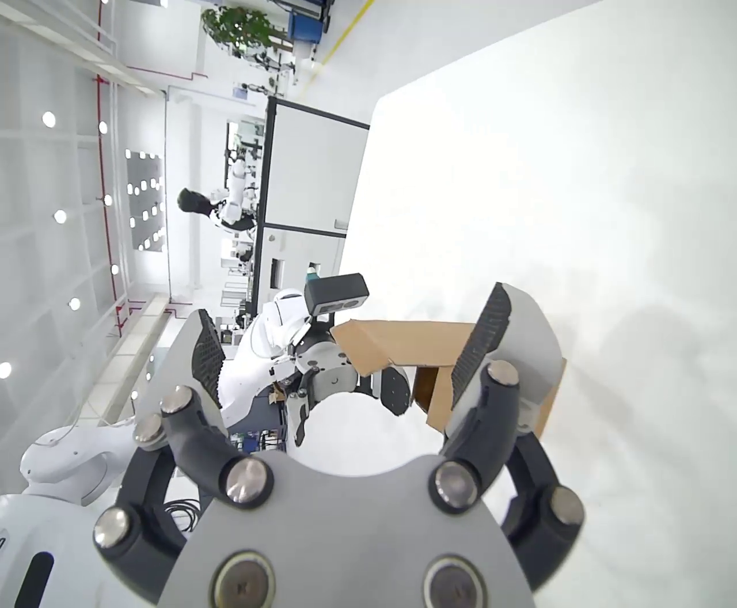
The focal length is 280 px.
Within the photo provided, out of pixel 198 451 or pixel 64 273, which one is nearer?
pixel 198 451

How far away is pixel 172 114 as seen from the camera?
537.5cm

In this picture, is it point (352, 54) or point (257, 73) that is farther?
point (257, 73)

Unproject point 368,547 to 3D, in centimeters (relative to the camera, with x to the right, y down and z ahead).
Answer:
(0.3, 4.7, 4.8)

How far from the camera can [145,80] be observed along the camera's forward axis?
511.0 cm

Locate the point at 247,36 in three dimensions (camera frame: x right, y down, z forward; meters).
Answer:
(-1.587, -3.812, 3.863)

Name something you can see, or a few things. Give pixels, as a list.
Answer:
- carton [403, 339]

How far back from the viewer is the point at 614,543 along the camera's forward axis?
164 millimetres

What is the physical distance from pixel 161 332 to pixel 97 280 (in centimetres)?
157.3

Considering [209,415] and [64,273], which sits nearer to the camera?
[209,415]

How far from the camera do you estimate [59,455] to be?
377 mm

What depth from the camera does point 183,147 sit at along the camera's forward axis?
18.364 ft

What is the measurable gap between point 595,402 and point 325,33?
5.19 m

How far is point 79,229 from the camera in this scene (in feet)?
15.46

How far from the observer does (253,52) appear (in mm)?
4142

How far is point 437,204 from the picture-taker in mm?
389

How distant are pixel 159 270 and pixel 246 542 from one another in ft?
24.73

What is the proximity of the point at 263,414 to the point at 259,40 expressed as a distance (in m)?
5.72
